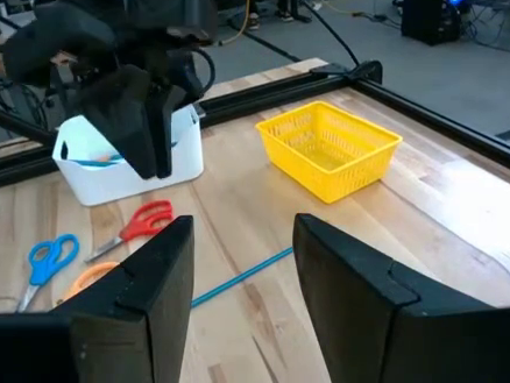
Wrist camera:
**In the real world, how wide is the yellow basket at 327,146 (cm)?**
Around 16.5 cm.

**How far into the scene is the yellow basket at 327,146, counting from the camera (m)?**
Around 0.541 m.

